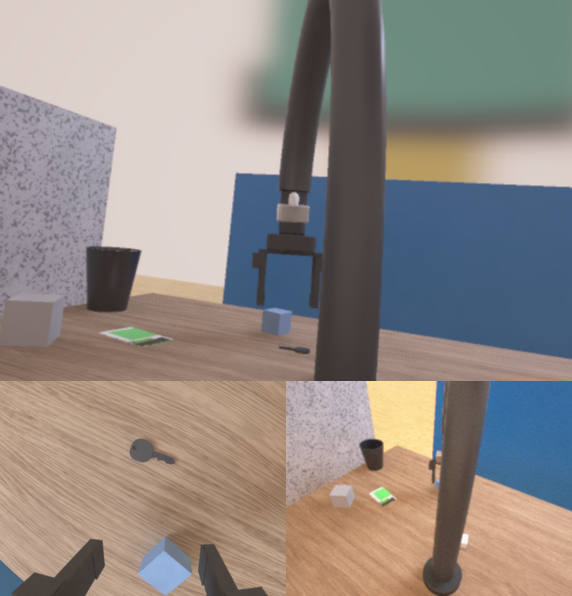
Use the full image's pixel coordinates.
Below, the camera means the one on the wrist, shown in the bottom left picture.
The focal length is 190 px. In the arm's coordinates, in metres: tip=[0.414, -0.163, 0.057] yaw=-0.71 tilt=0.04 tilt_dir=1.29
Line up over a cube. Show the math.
Cube: pixel (165, 566)
Where the gripper would land: (155, 535)
Error right in the image ~ 0.012 m
Error up in the image ~ -0.015 m
Image right, in the arm's axes = (cos(yaw), sin(yaw)) = (cos(-0.71), sin(-0.71)) = (0.758, -0.652)
Image up, in the arm's axes = (-sin(yaw), cos(yaw)) = (0.652, 0.758)
Move = error right * image right + error up * image up = 0.012 * (0.758, -0.652) + (-0.015) * (0.652, 0.758) = (-0.001, -0.019) m
New position = tip + move = (0.414, -0.163) + (-0.001, -0.019) = (0.413, -0.182) m
Distance to move = sqrt((-0.001)**2 + (-0.019)**2) = 0.019 m
Lined up to begin with (within 0.02 m)? 0.019 < 0.02, so yes
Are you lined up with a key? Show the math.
Key: pixel (147, 452)
Where the gripper would land: (155, 535)
Error right in the image ~ -0.008 m
Error up in the image ~ 0.078 m
Image right, in the arm's axes = (cos(yaw), sin(yaw)) = (cos(-0.71), sin(-0.71)) = (0.758, -0.652)
Image up, in the arm's axes = (-sin(yaw), cos(yaw)) = (0.652, 0.758)
Move = error right * image right + error up * image up = -0.008 * (0.758, -0.652) + 0.078 * (0.652, 0.758) = (0.045, 0.064) m
New position = tip + move = (0.414, -0.163) + (0.045, 0.064) = (0.459, -0.099) m
Distance to move = sqrt(0.045**2 + 0.064**2) = 0.078 m
Lined up (within 0.02 m)? 0.078 >= 0.02, so no
